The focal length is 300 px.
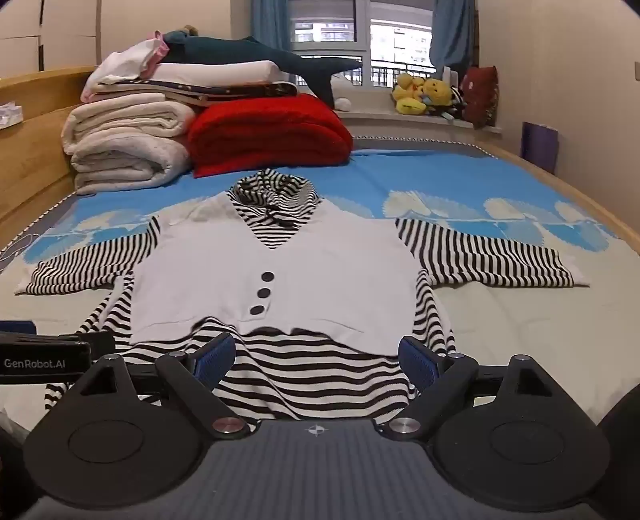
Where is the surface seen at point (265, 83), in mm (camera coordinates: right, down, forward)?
(-185, -650, 903)

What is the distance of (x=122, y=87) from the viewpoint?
0.79 metres

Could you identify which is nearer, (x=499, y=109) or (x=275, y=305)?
(x=275, y=305)

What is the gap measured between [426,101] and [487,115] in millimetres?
357

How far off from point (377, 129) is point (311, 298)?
4.181 feet

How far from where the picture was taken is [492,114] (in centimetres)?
130.1

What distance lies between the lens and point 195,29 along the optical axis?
1.00 m

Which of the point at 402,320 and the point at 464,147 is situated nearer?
the point at 402,320

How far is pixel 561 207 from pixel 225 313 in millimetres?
1001

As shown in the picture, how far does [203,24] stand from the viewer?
102.8 centimetres

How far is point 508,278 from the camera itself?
423mm

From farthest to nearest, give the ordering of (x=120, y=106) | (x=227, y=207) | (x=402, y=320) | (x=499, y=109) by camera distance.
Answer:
1. (x=499, y=109)
2. (x=120, y=106)
3. (x=227, y=207)
4. (x=402, y=320)

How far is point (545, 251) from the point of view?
1.603 ft

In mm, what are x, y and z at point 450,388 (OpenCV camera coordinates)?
(36, 33, 71)

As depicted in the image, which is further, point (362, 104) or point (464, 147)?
point (362, 104)

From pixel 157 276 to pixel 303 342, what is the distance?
292 mm

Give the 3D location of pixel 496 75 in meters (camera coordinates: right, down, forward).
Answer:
(0.954, -1.036, 1.144)

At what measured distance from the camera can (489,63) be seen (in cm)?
122.4

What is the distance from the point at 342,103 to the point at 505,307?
1.33 meters

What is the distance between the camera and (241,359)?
29.8 cm

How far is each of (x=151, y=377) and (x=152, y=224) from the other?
0.60 meters

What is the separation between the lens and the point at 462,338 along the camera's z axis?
1.111 feet

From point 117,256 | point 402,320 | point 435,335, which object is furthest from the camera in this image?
point 117,256
